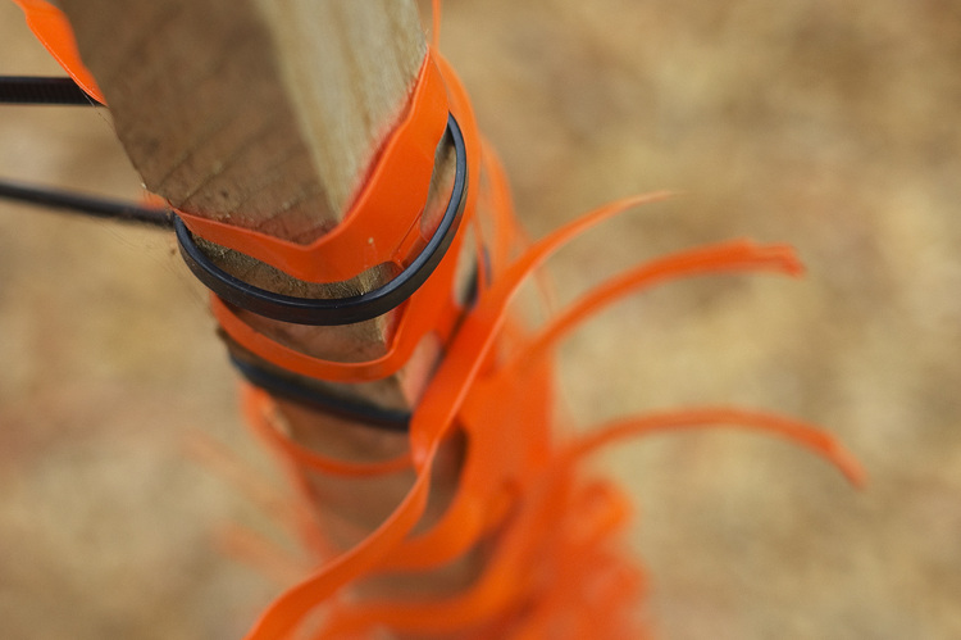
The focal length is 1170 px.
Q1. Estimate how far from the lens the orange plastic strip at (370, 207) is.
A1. around 17.7 centimetres

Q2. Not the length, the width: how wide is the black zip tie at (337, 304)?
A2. around 0.4 centimetres

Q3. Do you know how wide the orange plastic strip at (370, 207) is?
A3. around 1.3 centimetres

